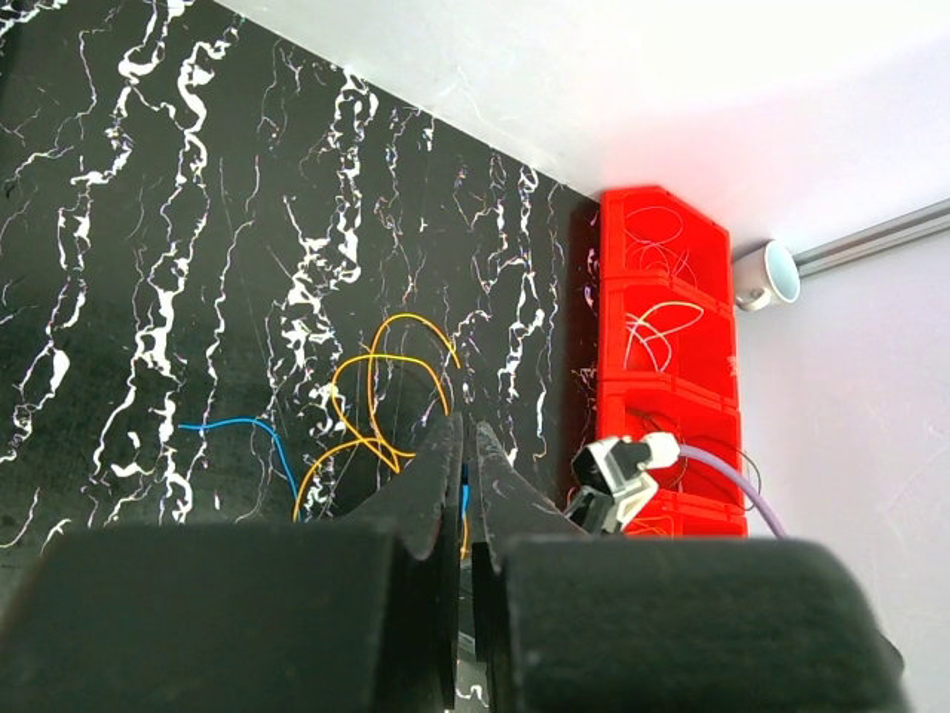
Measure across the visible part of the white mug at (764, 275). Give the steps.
Actual size ≈ 7.4 cm
Endpoints: (758, 248), (770, 302)
Size in pixels = √((770 − 758)² + (302 − 248)²) = 55 px
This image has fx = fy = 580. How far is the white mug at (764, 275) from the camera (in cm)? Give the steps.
Distance = focal length × actual size ÷ size in pixels = 580 × 7.4 ÷ 55 = 78.0 cm
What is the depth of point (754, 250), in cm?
81.1
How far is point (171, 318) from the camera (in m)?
0.416
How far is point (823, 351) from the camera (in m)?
0.775
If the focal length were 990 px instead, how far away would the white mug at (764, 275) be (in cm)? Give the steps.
Distance = focal length × actual size ÷ size in pixels = 990 × 7.4 ÷ 55 = 133.2 cm
